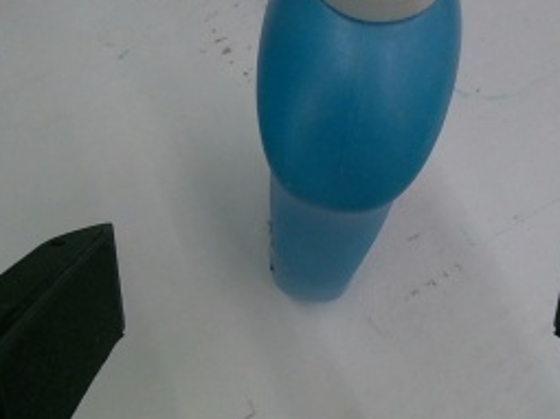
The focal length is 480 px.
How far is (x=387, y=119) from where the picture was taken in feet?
0.371

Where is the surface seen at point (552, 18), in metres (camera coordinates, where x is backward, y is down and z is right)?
(-0.328, -0.134, 0.191)

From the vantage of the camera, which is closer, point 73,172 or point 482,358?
point 482,358

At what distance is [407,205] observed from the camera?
27.8cm

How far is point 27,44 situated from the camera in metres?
0.323

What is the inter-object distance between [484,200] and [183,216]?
0.176 meters

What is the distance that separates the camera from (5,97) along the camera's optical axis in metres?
0.308

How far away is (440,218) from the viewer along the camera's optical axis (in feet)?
0.899

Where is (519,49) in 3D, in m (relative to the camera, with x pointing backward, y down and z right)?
(-0.318, -0.109, 0.162)

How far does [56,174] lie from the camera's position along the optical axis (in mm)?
287

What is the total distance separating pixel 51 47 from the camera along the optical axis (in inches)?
12.66

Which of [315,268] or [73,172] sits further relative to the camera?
[73,172]

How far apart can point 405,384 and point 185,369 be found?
0.370ft

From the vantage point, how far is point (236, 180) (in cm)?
28.4

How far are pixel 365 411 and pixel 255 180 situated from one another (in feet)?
0.458

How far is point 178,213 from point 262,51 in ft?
0.551

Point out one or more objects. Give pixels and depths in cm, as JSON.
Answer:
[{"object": "bottle", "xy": [348, 139], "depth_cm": 11.5}]

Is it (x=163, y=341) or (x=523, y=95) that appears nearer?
(x=163, y=341)
